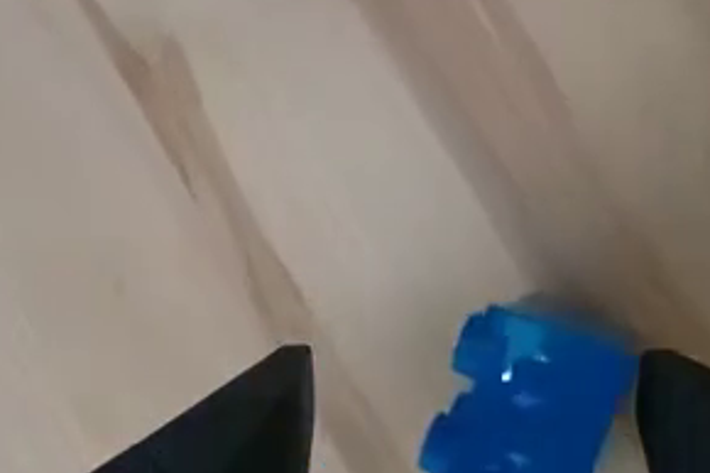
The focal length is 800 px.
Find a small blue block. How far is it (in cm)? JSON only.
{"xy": [527, 427], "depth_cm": 11.7}
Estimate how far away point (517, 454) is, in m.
0.117
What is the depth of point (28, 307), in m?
0.167
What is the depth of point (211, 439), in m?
0.077
